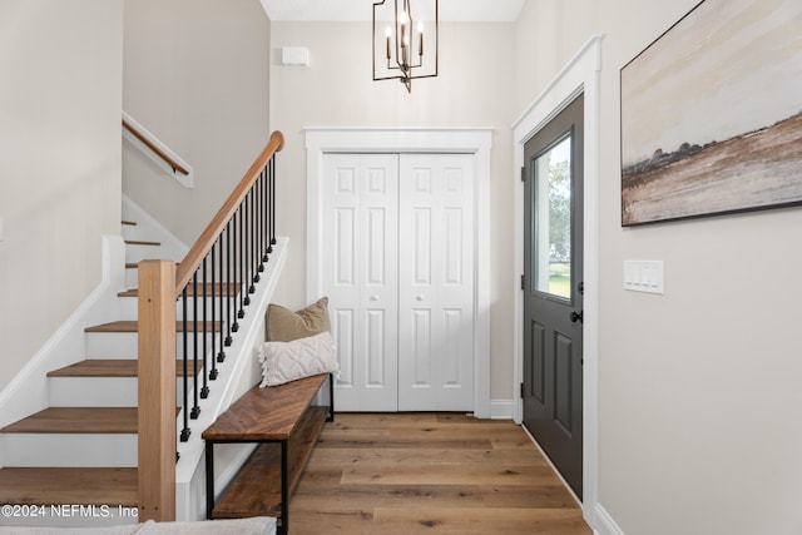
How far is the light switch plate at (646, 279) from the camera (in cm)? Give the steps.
Endpoints: (622, 277), (664, 277)
Actual size: about 15.5 cm
Apparent size = 664 - 622 = 42 px
Focal length: about 430 px
Distance = focal length * actual size / apparent size = 430 * 15.5 / 42 = 158.7 cm
